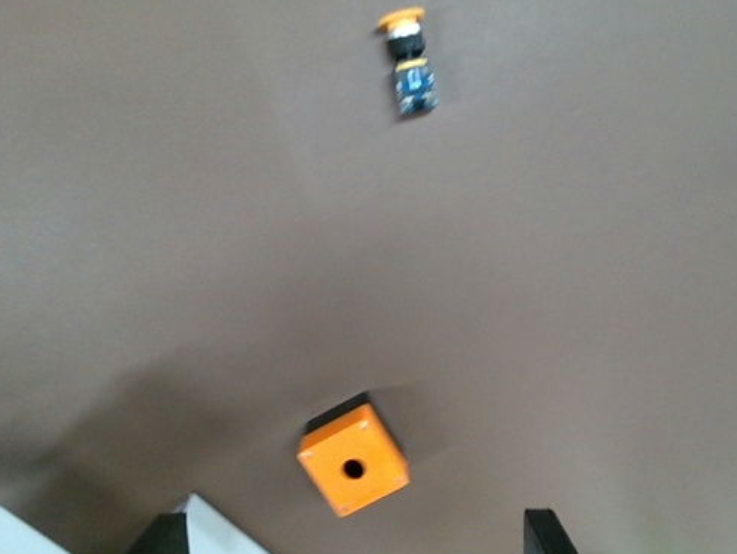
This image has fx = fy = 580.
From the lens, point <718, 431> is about 57.3 centimeters away.
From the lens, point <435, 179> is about 52.2 centimeters away.
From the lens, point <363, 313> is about 55.0 centimeters away.
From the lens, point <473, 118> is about 51.1 centimeters away.
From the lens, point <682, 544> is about 60.3 centimeters away.
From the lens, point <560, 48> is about 49.7 centimeters away.
